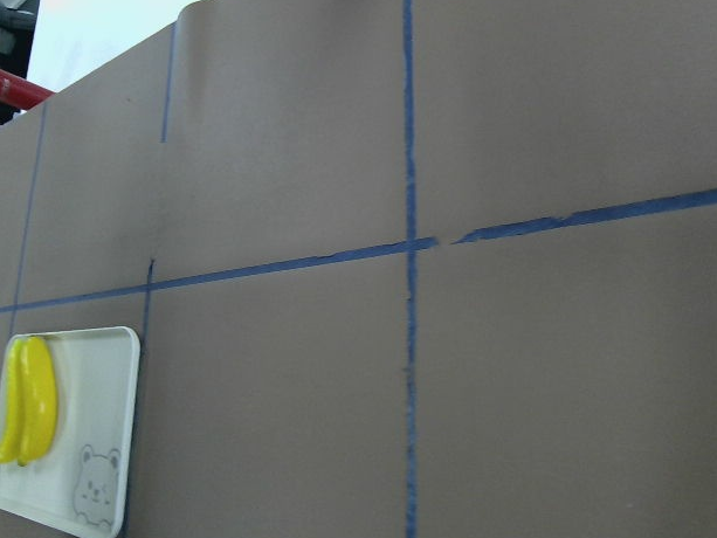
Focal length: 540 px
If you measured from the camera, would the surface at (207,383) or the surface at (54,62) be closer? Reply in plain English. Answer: Of the surface at (207,383) and the surface at (54,62), the shallower in depth is the surface at (207,383).
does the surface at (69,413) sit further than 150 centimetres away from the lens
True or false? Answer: false
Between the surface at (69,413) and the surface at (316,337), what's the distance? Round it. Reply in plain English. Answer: In the real scene, the surface at (69,413) and the surface at (316,337) are separated by 47 centimetres, point to point.
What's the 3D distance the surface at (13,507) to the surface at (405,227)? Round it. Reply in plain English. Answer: The real-world distance between the surface at (13,507) and the surface at (405,227) is approximately 76 centimetres.
